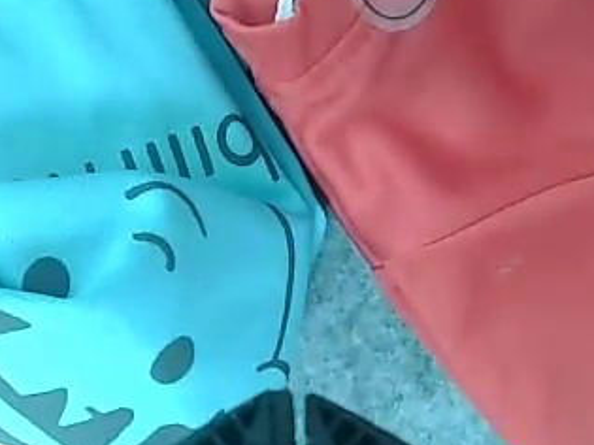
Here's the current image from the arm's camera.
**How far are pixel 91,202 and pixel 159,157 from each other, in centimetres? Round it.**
Looks like 3 cm.

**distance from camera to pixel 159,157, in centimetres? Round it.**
About 20 cm.

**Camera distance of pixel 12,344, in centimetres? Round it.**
Close to 16 cm.

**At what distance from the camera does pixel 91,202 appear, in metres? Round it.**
The camera is 0.17 m from pixel 91,202.

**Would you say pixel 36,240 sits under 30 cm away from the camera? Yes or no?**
yes

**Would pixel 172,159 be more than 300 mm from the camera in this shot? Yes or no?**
no

